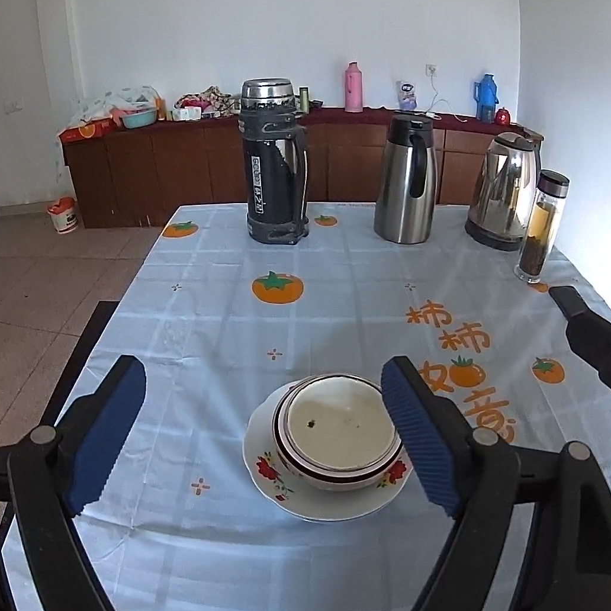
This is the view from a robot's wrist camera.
The flowered plate at 326,504 is where the steel carafe needs to go. Does it have to move closer to the camera or farther from the camera?
closer
Which side of the shiny kettle is the flowered plate at 326,504 on in the image, left or right?
left
Based on the photo, is the dark thermos narrow enough to grip with fingers that open to 0.2 meters?
yes
If the robot picked up the shiny kettle and carried it over to the flowered plate at 326,504, would it move up or down in the image?
down
The shiny kettle is fixed in place; which horizontal direction should the dark thermos be shifted to reach it?
right
